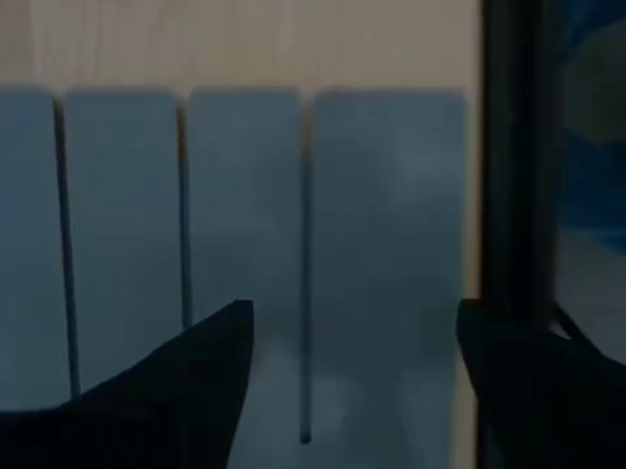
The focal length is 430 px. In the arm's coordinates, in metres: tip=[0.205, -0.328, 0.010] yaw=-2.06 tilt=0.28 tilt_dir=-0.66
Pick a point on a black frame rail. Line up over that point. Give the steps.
Black frame rail: pixel (513, 199)
Going straight down, the gripper lands at: (350, 306)
Gap right in the picture ≈ 0.045 m
Gap up in the picture ≈ 0.030 m
Picture right, in the arm's axes = (cos(yaw), sin(yaw)) = (cos(-2.06), sin(-2.06)) = (-0.470, -0.883)
Picture up, in the arm's axes = (-sin(yaw), cos(yaw)) = (0.883, -0.470)
Move = gap right × picture right + gap up × picture up = 0.045 × (-0.470, -0.883) + 0.030 × (0.883, -0.470) = (0.005, -0.054) m
New position = tip + move = (0.205, -0.328) + (0.005, -0.054) = (0.210, -0.382) m
Length of the move = √(0.005² + (-0.054)²) = 0.054 m
Lined up before moving (within 0.02 m)? 0.054 ≥ 0.02, so no
